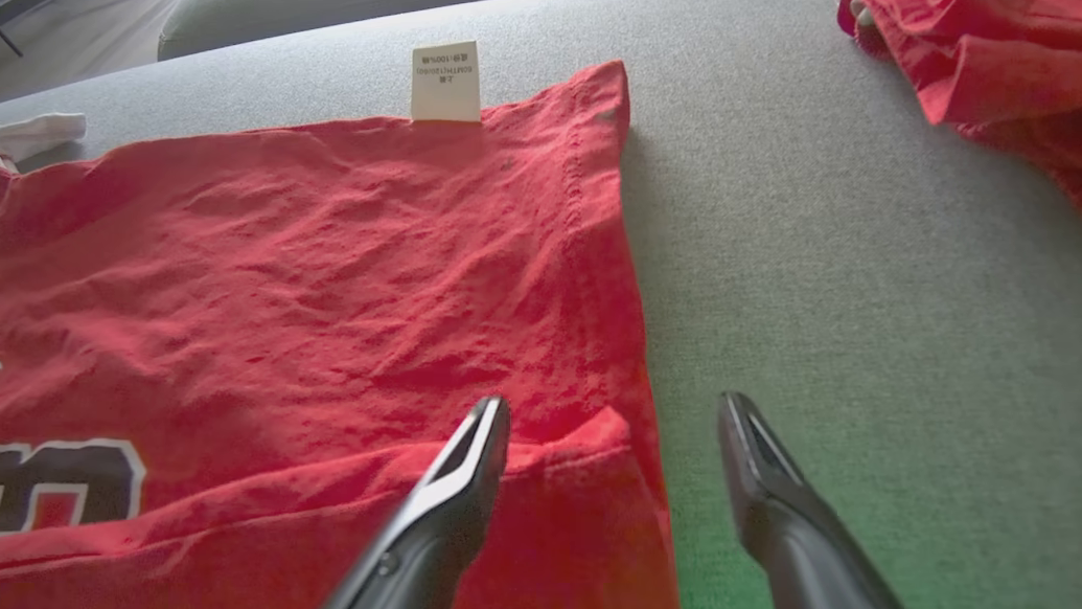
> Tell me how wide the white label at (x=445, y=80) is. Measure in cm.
Width-wise, the white label at (x=445, y=80) comes in at 2.7 cm.
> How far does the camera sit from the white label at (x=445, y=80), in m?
The white label at (x=445, y=80) is at a depth of 0.203 m.
